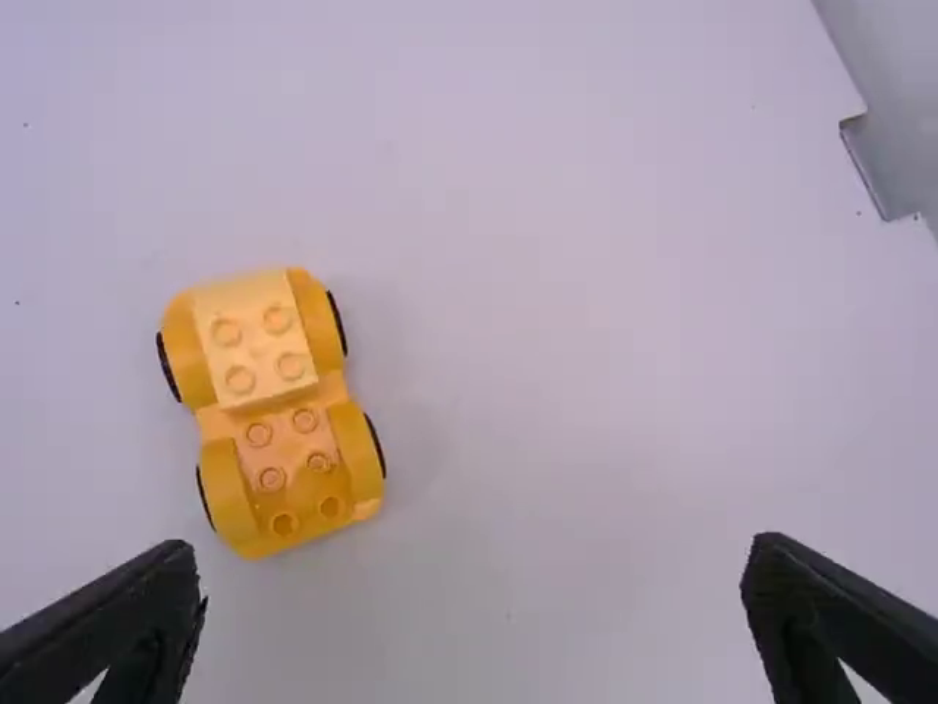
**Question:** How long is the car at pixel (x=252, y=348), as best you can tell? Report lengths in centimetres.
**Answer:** 9.1 cm

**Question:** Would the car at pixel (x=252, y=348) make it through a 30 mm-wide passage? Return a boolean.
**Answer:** false

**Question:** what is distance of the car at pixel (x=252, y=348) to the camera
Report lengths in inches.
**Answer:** 7.2 in

